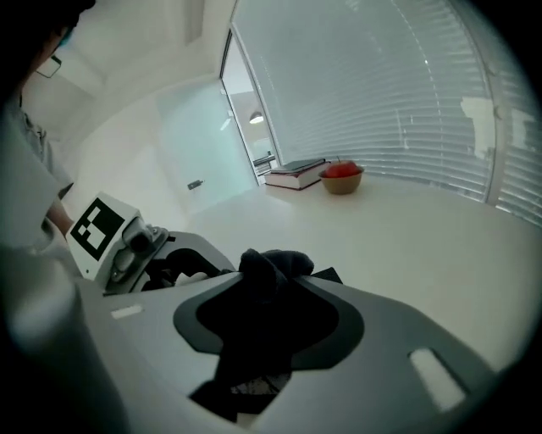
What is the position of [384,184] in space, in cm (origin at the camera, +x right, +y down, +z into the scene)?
(30.5, -8.0, 27.8)

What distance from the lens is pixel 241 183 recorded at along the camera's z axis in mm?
1866

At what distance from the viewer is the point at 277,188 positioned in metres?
0.510

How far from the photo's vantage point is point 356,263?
131mm

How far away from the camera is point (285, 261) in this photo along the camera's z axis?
0.291 ft

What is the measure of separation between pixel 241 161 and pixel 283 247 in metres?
1.843

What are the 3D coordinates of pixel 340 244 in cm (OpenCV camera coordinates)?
(9.7, 4.4, 16.7)

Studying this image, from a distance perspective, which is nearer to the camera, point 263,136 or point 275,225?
point 275,225

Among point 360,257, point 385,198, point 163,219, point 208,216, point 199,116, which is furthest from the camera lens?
point 163,219

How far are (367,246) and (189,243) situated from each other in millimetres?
226

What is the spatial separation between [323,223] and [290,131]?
2.412 ft

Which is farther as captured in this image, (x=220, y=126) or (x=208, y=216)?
(x=220, y=126)

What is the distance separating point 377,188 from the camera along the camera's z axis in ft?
0.882

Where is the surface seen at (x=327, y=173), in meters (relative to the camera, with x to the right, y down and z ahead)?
(0.137, -0.100, 0.293)

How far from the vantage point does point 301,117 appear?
592 mm

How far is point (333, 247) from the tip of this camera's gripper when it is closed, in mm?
110

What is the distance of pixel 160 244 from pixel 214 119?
6.565 feet

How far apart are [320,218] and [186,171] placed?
1.885 meters

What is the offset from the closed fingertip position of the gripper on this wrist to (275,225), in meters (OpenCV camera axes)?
(0.015, -0.028, 0.158)

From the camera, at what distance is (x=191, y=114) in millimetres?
1304

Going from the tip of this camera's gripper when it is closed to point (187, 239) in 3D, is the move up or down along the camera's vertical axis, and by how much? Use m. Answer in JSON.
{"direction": "up", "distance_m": 0.022}

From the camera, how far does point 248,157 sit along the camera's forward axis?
5.902 feet

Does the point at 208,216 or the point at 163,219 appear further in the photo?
the point at 163,219

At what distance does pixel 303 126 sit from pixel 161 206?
197.7 cm

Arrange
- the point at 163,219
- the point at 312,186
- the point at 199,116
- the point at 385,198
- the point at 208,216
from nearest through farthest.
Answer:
the point at 385,198
the point at 312,186
the point at 208,216
the point at 199,116
the point at 163,219

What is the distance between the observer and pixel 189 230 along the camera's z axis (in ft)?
1.314

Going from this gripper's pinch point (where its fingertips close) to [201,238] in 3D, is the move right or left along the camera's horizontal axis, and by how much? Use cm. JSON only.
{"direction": "left", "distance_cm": 7.8}
